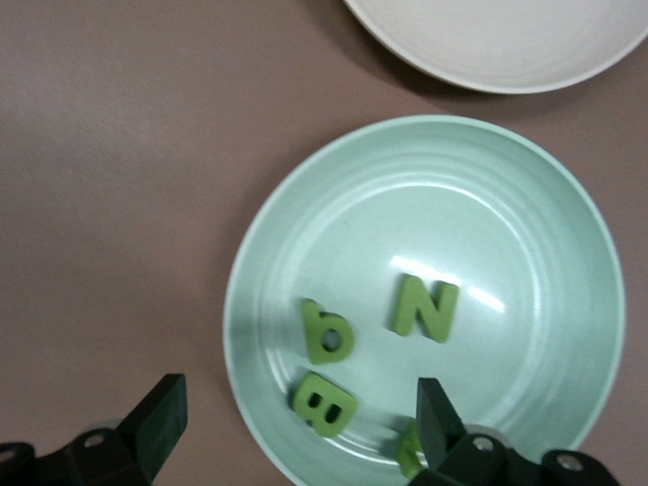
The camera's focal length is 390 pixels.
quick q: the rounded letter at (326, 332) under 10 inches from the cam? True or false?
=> true
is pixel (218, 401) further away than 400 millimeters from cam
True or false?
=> false
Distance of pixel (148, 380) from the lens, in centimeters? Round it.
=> 20 centimeters
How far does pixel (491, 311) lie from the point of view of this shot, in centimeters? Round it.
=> 21 centimeters
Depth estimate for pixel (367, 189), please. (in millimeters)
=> 198 millimeters
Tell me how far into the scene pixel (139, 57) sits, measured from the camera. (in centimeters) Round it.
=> 19 centimeters
